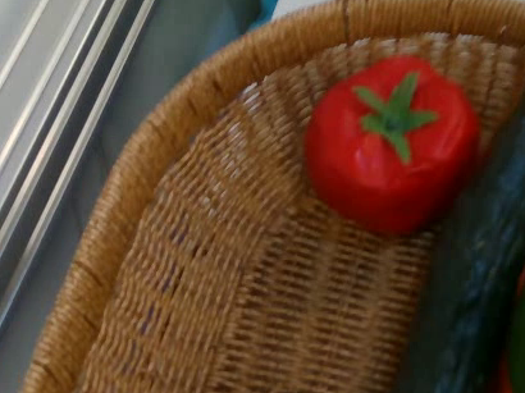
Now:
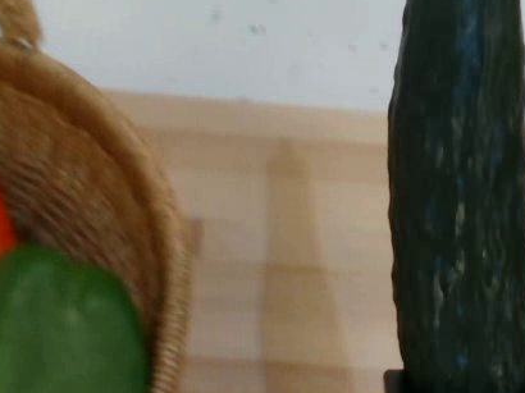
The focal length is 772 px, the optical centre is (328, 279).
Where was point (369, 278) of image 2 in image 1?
out of view
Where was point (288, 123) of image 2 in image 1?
out of view
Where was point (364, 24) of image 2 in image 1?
out of view
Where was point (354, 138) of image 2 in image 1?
out of view
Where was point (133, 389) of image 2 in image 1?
out of view
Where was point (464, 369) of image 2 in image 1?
out of view
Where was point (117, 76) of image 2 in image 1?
out of view
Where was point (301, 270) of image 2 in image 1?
out of view
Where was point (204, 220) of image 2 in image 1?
out of view
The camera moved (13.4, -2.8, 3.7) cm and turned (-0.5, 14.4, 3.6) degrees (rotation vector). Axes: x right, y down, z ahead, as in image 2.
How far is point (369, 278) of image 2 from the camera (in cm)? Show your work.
Same point in image 1: out of view, so can't triangulate
Estimated depth ≈ 36.9 cm
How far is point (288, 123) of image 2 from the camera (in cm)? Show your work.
Same point in image 1: out of view, so can't triangulate
Estimated depth ≈ 40.7 cm
